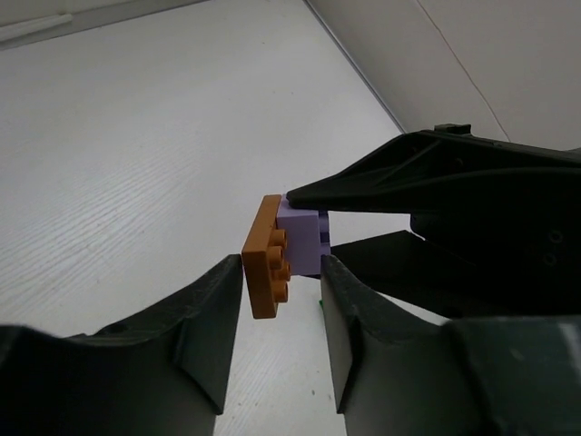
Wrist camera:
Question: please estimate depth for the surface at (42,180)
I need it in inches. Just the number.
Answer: 12.8

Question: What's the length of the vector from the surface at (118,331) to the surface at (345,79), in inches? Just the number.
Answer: 28.6

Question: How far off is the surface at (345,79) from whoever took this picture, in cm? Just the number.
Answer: 71.3

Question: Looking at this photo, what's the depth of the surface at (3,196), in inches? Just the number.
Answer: 11.9

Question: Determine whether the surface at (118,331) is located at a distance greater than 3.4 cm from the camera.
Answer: Yep

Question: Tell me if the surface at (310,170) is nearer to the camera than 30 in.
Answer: Yep

